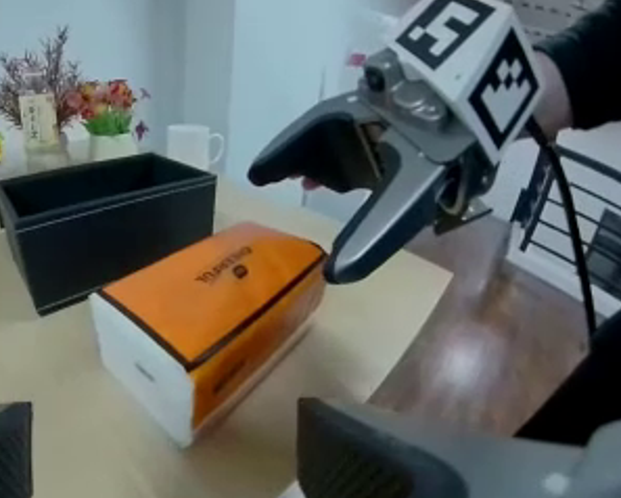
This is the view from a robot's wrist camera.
Prompt: Work out which of pixel 111,51 and the pack at 212,312 is closer to the camera. Format: JSON
Response: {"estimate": "pack at 212,312"}

Prompt: Looking at this photo, what's the depth of pixel 304,107 (centimeters)? Format: JSON
Response: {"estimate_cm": 127.1}

Prompt: Guess how far pixel 208,91 is from the lens. (in centimeters) Format: JSON
Response: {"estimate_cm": 98.1}

Prompt: depth of pixel 174,358
(in centimeters) Format: JSON
Response: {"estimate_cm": 13.5}

Prompt: Which is closer to where the photo was taken from, pixel 241,95 or pixel 216,425? Format: JSON
Response: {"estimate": "pixel 216,425"}

Prompt: Give me the range from the camera to pixel 187,3. (in centimeters) Format: JSON
Response: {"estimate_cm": 88.9}

Prompt: Using depth, how far is pixel 304,107 from the pack at 212,312 (centimeters)? Format: JSON
Response: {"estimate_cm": 126.0}

